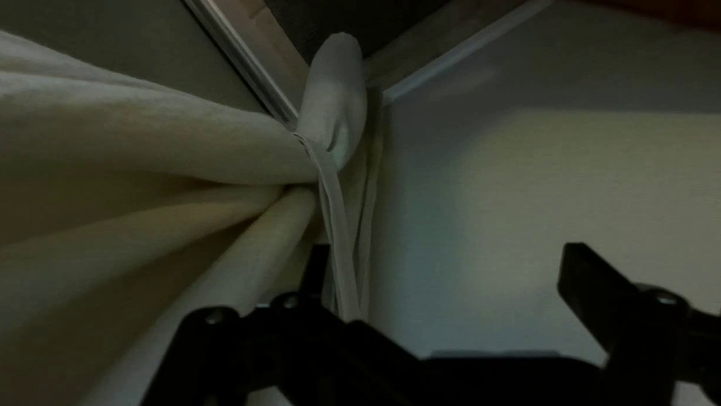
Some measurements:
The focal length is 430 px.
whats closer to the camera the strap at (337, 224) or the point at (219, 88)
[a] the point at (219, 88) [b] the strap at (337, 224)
b
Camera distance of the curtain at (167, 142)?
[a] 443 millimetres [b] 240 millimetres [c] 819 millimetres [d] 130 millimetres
b
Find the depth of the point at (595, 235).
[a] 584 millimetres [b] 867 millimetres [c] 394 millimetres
c
